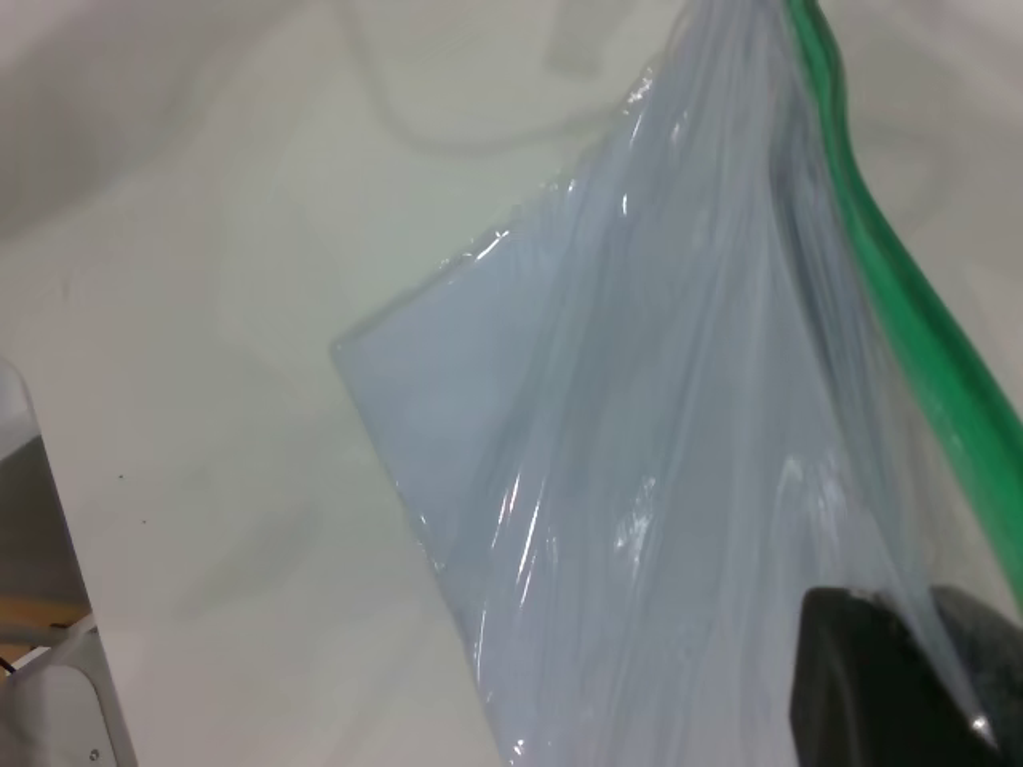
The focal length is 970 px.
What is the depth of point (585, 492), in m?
0.34
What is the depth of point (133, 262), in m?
0.46
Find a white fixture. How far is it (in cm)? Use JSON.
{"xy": [48, 703], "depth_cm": 72.5}
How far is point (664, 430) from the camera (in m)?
0.34
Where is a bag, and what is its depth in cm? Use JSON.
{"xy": [640, 480], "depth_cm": 33.8}
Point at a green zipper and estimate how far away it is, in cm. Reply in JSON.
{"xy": [911, 336], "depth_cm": 31.3}
